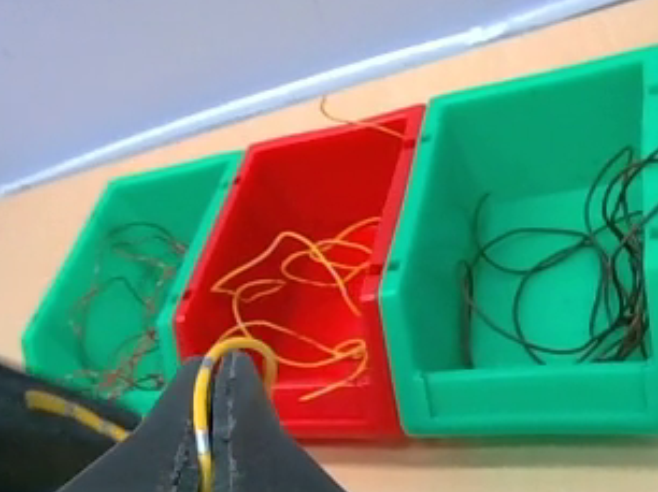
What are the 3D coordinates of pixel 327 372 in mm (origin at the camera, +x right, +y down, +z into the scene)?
(-1, 70, 469)

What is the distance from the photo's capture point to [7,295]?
718mm

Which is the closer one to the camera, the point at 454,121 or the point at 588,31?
the point at 454,121

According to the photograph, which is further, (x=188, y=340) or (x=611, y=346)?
(x=188, y=340)

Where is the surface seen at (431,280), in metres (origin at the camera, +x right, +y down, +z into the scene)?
(0.048, 0.017, 0.416)

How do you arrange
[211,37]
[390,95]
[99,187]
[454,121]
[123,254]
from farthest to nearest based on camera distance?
[99,187] → [211,37] → [390,95] → [123,254] → [454,121]

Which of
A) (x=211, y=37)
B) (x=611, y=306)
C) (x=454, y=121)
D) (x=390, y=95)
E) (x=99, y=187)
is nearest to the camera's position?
(x=611, y=306)

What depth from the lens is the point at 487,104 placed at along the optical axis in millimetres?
456

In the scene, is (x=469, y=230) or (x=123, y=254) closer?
(x=469, y=230)

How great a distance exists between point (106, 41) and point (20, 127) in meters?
0.162

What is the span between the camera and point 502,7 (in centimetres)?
65.4

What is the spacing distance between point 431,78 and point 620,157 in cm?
21.3

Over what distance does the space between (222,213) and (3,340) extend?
0.286 m

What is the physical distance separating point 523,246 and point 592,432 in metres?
0.139

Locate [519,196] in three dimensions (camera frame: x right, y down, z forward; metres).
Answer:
(0.107, -0.028, 0.496)

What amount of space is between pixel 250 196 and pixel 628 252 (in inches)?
8.32

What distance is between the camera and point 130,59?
2.457 ft

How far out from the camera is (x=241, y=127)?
2.371 feet

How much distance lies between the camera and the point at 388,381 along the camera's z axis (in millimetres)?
390

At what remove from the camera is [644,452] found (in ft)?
1.195

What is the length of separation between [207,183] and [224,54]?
0.219m

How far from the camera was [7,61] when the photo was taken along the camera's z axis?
771 mm

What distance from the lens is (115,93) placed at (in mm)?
783
